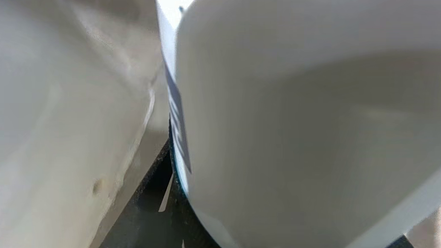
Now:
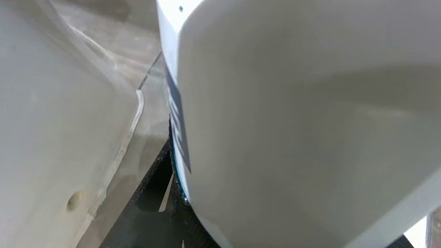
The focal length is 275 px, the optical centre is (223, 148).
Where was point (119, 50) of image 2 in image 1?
[131, 51]
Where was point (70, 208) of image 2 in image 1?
[94, 192]
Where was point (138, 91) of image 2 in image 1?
[149, 88]
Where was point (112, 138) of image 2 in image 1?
[127, 132]
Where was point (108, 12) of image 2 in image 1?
[120, 15]
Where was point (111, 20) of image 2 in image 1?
[122, 22]
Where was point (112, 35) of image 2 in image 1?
[124, 37]
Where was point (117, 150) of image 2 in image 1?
[132, 142]
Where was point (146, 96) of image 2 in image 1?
[156, 93]
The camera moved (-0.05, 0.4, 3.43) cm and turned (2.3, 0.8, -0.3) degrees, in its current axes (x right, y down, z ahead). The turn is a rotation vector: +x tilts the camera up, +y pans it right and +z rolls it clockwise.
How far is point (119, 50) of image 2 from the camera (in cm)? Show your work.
Match in image 1: (131, 51)
Lens distortion: small
Corrected for the turn = (131, 51) rotated by (-2.3, -0.8, 0.3) degrees = (128, 62)
Disparity in y = 62 - 50 = 12 px
Pixels from centre = 62 - 148 = -86 px
Depth = (focal length * move down - pixels from centre * move ahead) / disparity = (275 * 0.4 - (-86) * 3.43) / 12 = (110 - (-294.98)) / 12 = 404.98 / 12 = 33.7 cm
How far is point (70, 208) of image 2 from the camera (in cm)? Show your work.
Match in image 1: (94, 192)
Lens distortion: small
Corrected for the turn = (94, 192) rotated by (-2.3, -0.8, 0.3) degrees = (88, 203)
Disparity in x = 88 - 70 = 18 px
Pixels from centre = 88 - 223 = -135 px
Depth = (focal length * move right - pixels from centre * move ahead) / disparity = (275 * (-0.05) - (-135) * 3.43) / 18 = (-13.75 - (-463.05)) / 18 = 449.3 / 18 = 25.0 cm
